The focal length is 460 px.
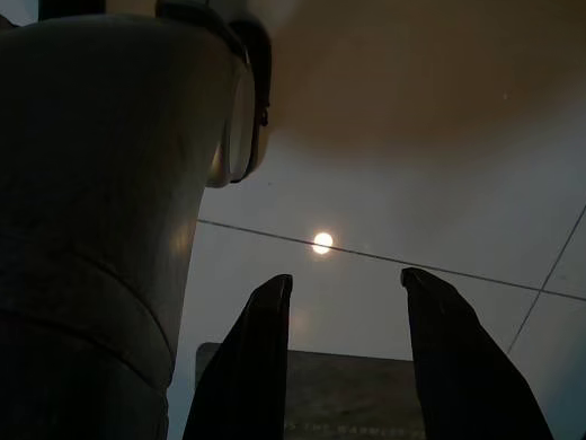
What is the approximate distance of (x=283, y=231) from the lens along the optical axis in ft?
2.104

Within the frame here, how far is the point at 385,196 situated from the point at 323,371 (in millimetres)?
318

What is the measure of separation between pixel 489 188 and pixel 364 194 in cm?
17.0

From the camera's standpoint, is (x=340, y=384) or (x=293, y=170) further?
(x=340, y=384)

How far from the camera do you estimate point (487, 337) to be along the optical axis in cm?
8.2

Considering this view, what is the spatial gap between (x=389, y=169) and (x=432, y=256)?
0.152 m

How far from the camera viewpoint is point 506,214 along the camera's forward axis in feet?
2.040

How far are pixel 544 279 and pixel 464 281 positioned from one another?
0.121 metres

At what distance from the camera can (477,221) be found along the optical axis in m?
0.627

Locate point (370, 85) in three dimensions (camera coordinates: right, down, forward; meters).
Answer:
(0.093, -0.162, 0.545)

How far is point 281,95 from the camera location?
1.806 ft

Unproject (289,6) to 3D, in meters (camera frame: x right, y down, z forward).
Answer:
(-0.004, -0.238, 0.507)

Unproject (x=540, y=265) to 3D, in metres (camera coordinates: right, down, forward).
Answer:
(0.364, 0.067, 0.655)

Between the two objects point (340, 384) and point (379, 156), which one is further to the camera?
point (340, 384)

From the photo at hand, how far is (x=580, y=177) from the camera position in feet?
1.960

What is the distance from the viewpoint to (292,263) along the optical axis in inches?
26.16

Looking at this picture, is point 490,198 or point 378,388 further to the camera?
point 378,388

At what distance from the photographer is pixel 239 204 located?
625 millimetres

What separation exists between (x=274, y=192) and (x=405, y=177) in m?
0.175

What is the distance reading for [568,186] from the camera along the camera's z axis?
0.603m

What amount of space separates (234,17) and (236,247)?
0.988 feet
